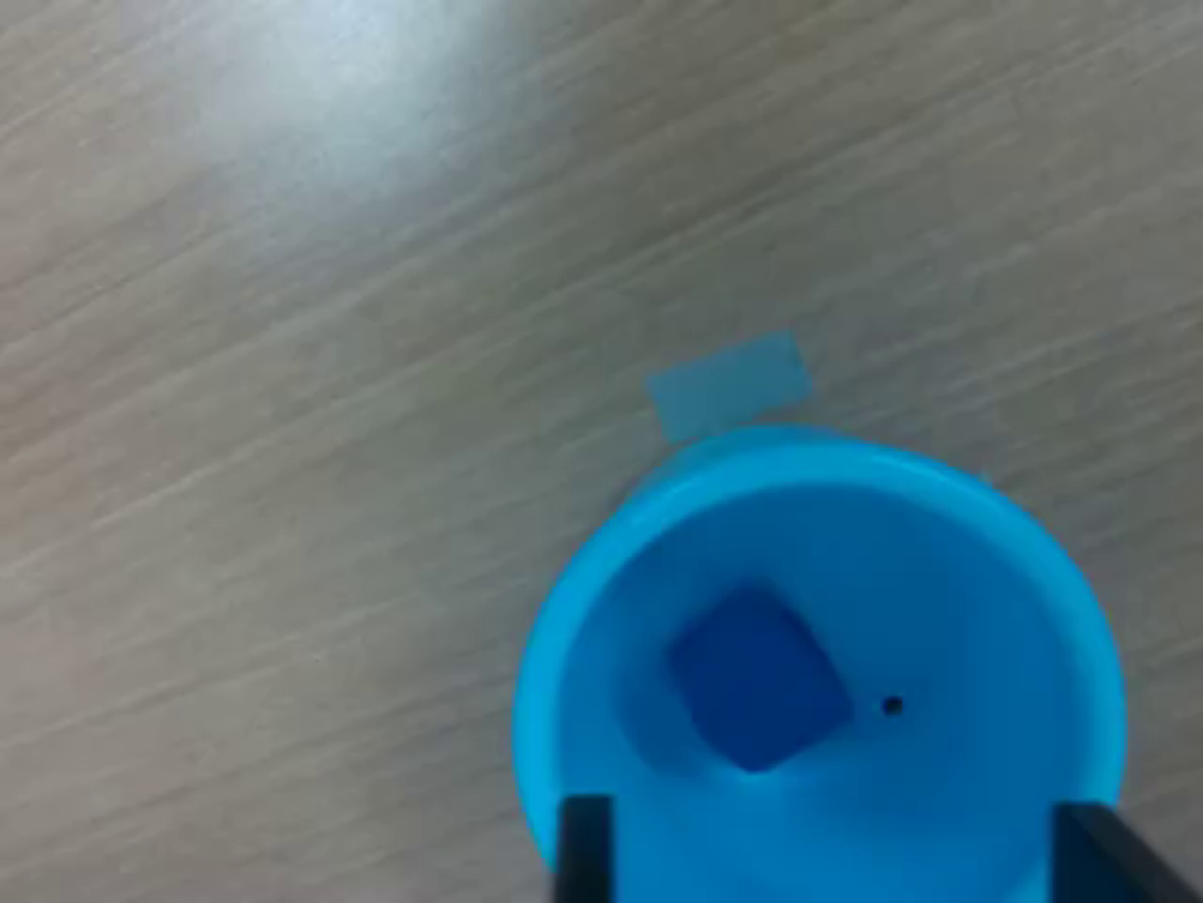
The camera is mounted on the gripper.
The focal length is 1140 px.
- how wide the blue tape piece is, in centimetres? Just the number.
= 1.7
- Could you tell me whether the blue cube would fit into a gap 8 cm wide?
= yes
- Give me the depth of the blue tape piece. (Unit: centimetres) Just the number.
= 25.3
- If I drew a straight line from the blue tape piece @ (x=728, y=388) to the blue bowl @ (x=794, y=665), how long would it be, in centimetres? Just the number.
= 6.3
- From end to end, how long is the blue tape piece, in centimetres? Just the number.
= 3.2
